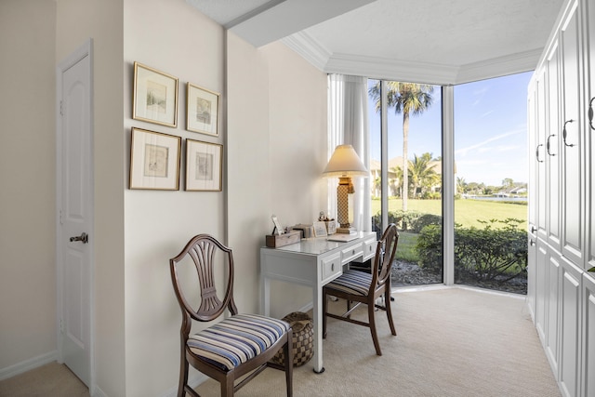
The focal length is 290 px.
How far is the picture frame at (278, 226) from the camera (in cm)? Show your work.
Opposite edges: (275, 215), (277, 234)
True size ≈ 16.1 cm
Apparent size = √((277 - 275)² + (234 - 215)²) = 19 px
Distance from the camera = focal length · true size / apparent size = 290 · 16.1 / 19 = 245.7 cm
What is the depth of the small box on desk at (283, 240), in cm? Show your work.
Opposite edges: (265, 242), (300, 236)
True size ≈ 29.5 cm
Apparent size = √((300 - 265)² + (242 - 236)²) = 36 px
Distance from the camera = focal length · true size / apparent size = 290 · 29.5 / 36 = 237.6 cm
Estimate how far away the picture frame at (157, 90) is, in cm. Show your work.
Opposite edges: (134, 62), (176, 127)
True size ≈ 45.3 cm
Apparent size = √((176 - 134)² + (127 - 62)²) = 77 px
Distance from the camera = focal length · true size / apparent size = 290 · 45.3 / 77 = 170.6 cm
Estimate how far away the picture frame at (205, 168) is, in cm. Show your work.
Opposite edges: (203, 141), (203, 191)
True size ≈ 34.3 cm
Apparent size = 191 - 141 = 50 px
Distance from the camera = focal length · true size / apparent size = 290 · 34.3 / 50 = 198.9 cm
